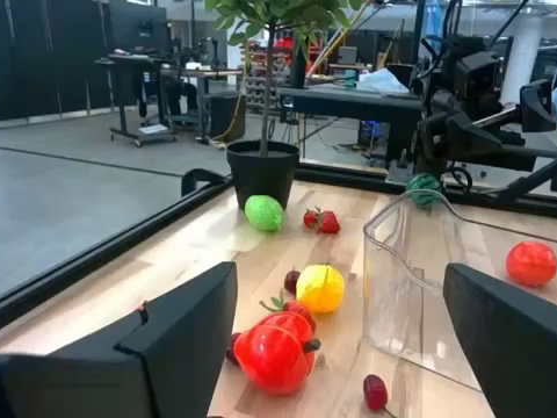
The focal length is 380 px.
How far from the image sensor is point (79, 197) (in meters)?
2.761

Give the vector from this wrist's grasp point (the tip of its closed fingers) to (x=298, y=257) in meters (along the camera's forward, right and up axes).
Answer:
(0.382, 0.008, -0.043)

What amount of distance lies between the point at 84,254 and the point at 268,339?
282 millimetres

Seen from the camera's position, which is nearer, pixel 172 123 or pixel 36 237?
pixel 36 237

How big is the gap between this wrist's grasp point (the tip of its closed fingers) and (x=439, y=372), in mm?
250

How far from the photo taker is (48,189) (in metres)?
2.880

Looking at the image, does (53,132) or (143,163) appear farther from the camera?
(53,132)

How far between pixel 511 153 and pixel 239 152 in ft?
2.160

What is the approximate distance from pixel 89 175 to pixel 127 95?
214.5 centimetres

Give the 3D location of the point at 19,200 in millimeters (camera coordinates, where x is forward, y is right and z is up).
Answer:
(2704, -1769, 59)

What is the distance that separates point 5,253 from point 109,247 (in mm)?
2045

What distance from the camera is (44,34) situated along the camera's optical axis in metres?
4.504

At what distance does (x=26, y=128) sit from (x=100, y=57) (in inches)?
48.81

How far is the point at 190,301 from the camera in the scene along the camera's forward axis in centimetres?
8.0

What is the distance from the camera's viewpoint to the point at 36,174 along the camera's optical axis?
3.150m

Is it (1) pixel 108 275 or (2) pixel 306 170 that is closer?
(1) pixel 108 275

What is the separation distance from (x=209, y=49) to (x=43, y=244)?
313.3 centimetres

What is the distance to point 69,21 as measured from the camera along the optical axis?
4.595m

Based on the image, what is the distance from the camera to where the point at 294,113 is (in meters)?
1.174

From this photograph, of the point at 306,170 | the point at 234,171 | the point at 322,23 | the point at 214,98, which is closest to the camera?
the point at 322,23

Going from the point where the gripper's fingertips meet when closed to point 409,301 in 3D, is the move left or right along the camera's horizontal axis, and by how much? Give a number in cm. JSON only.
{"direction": "right", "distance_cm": 9.8}

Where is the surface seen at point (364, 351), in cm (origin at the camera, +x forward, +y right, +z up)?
(32.7, 7.7, -12.6)

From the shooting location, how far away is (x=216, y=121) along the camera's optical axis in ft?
14.111

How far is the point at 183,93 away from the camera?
448.2 centimetres

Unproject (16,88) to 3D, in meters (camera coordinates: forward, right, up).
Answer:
(4.537, -2.986, 1.378)

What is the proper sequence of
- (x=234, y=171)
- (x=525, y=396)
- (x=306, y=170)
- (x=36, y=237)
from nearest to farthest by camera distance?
(x=525, y=396), (x=234, y=171), (x=306, y=170), (x=36, y=237)

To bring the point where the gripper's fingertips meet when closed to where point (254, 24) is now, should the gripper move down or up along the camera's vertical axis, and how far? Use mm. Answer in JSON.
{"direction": "up", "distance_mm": 266}
